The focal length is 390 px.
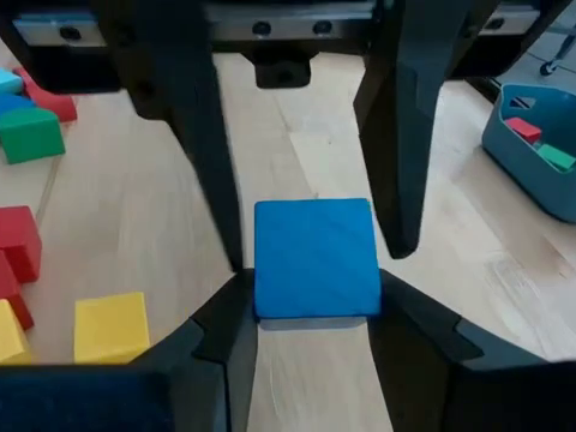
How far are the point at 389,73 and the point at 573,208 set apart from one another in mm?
302

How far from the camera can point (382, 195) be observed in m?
0.116

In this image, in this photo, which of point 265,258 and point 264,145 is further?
point 264,145

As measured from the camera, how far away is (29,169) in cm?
26.7

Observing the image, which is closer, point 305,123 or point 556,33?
point 305,123

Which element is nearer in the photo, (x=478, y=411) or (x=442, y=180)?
(x=478, y=411)

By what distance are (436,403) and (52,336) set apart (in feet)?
0.615

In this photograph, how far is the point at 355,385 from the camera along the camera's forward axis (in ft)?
0.660

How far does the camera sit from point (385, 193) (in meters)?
0.114

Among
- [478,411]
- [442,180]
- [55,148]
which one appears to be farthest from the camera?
[442,180]

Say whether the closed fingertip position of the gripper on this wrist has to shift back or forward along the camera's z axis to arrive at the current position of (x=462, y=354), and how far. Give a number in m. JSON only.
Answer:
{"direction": "back", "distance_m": 0.046}

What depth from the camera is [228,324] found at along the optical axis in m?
0.073

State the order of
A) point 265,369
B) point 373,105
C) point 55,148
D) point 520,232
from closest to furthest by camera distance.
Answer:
point 373,105 → point 265,369 → point 55,148 → point 520,232

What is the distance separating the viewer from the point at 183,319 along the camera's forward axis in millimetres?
209

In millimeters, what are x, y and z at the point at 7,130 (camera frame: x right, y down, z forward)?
(-188, -57, 253)

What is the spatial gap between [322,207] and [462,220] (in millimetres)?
256

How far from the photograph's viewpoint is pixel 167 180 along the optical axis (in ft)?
0.943

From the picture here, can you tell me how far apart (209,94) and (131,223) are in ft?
0.563

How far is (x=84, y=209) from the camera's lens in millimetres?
251

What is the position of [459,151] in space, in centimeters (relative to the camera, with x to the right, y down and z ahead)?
(17.4, -6.6, 40.4)

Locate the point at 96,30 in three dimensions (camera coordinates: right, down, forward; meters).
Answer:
(-0.061, -0.059, 0.121)

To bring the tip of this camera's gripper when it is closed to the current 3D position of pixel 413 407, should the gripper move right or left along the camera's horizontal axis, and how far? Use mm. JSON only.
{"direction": "right", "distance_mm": 17}

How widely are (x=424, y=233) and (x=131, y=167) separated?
0.744 ft

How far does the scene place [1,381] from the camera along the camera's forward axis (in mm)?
35

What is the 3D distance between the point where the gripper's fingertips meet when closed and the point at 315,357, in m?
0.114

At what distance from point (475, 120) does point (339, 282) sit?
1.460 ft

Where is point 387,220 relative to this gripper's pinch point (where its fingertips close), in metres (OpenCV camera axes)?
(0.021, -0.018, 0.002)
